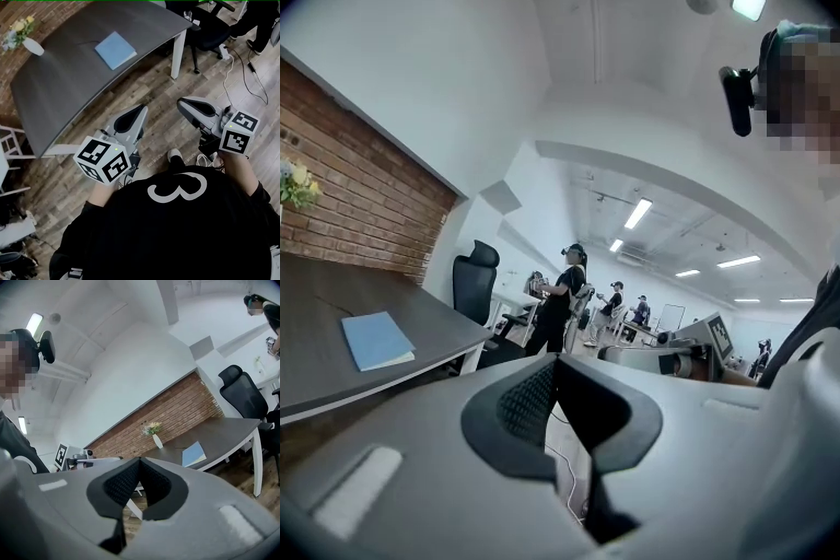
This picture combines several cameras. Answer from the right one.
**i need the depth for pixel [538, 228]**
248.0 centimetres

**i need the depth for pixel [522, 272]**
287.2 centimetres

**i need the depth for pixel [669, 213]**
282.9 centimetres

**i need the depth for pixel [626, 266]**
488.0 centimetres

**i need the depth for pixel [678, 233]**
328.0 centimetres

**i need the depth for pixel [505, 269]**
221.4 centimetres

